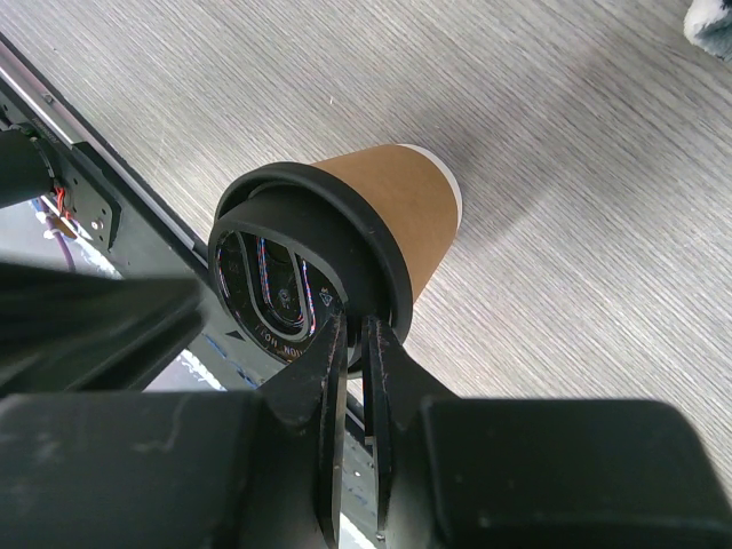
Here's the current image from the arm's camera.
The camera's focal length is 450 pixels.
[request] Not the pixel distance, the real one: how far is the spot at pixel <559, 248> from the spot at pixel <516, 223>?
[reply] 2.2 cm
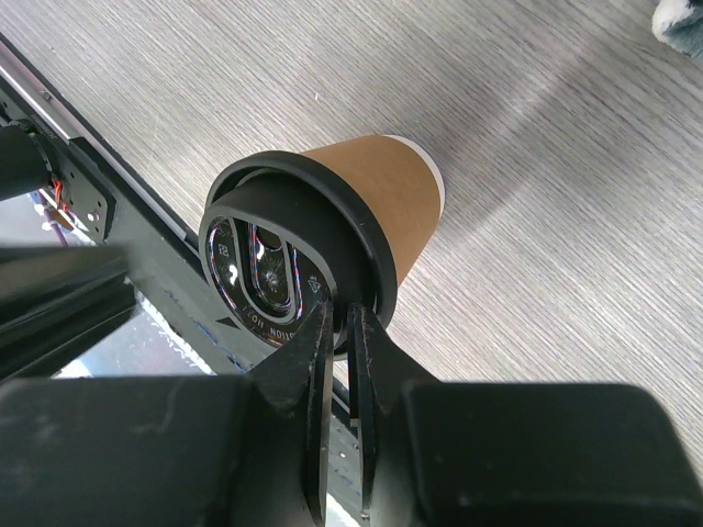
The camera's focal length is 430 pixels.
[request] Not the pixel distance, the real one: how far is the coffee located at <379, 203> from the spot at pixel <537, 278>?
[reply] 10.7 cm
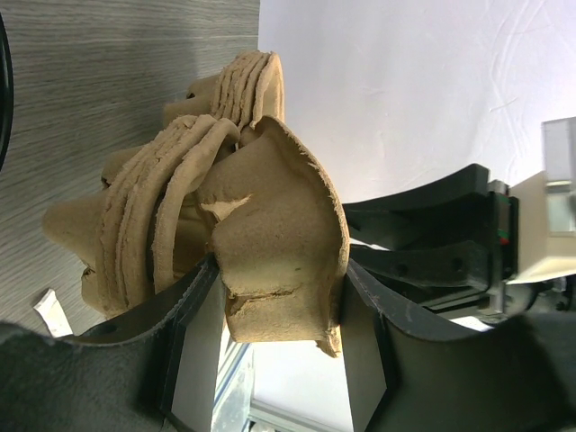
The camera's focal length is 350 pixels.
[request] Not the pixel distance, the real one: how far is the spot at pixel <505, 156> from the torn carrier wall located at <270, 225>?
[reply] 39.3 cm
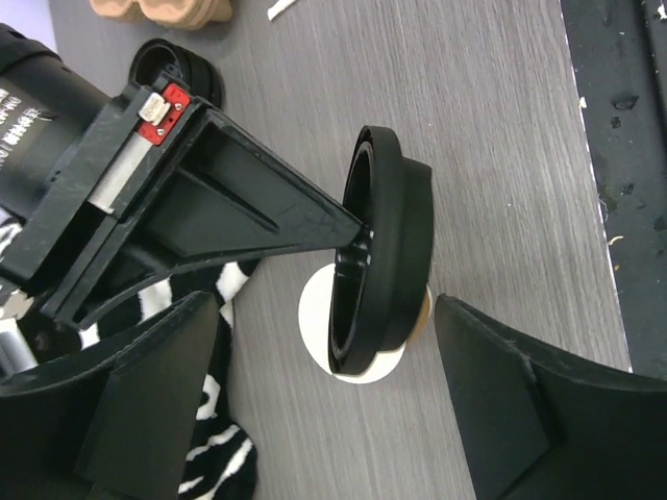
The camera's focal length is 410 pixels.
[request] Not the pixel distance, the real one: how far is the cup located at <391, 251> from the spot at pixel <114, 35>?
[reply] 65.6 cm
